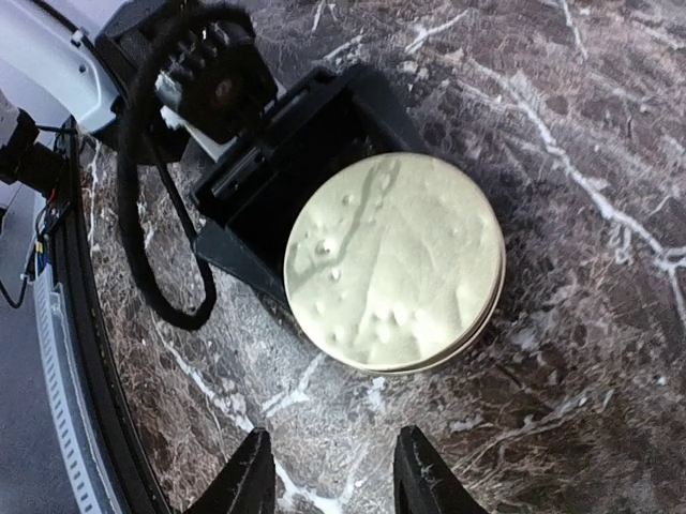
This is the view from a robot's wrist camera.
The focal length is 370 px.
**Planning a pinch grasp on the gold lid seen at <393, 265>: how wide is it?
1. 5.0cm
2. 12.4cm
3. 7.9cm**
3

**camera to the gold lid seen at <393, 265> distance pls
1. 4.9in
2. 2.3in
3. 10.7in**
1

